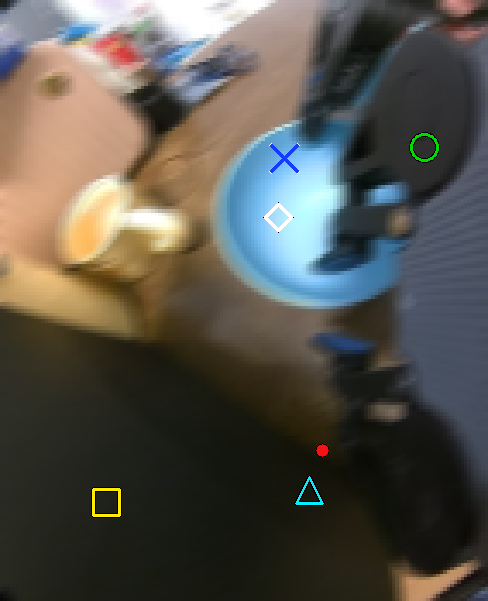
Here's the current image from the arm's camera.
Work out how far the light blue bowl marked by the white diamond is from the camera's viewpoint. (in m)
0.223 meters
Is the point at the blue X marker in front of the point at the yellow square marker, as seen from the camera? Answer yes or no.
no
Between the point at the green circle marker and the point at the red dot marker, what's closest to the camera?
the point at the green circle marker
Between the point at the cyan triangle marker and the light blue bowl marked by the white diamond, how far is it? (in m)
0.201 meters
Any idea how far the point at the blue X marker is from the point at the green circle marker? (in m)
0.184 meters
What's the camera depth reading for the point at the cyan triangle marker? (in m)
0.135 meters
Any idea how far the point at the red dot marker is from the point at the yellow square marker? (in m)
0.193 meters
